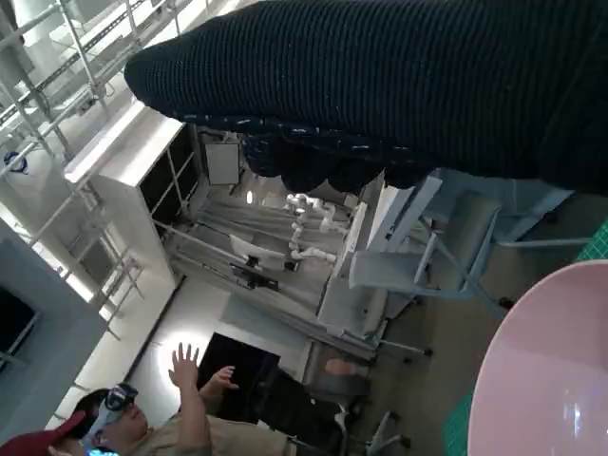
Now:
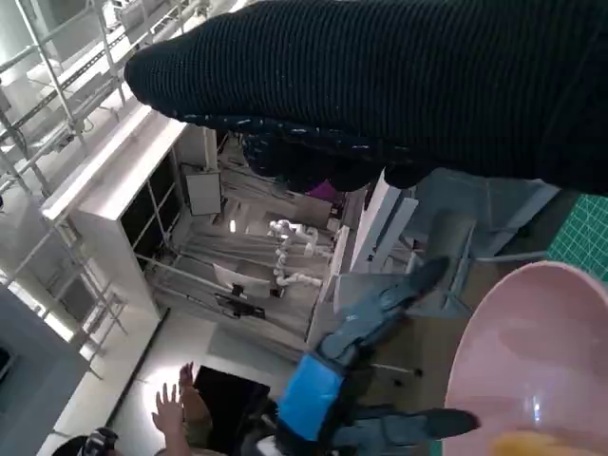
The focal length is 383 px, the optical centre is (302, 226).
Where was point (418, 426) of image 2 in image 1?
moved
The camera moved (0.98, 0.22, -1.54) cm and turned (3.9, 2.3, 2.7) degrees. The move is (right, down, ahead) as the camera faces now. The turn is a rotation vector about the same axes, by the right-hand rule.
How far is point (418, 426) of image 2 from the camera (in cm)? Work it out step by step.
Match in image 1: it moved, so can't triangulate
Estimated depth ≈ 25.1 cm
